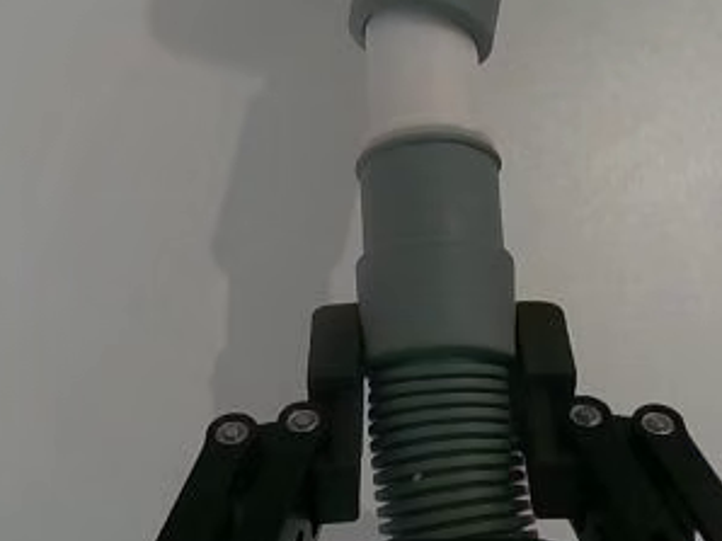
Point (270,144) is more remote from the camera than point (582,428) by 8.6 cm.
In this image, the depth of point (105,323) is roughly 21.7 cm.
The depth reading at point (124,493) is 20.4 cm.
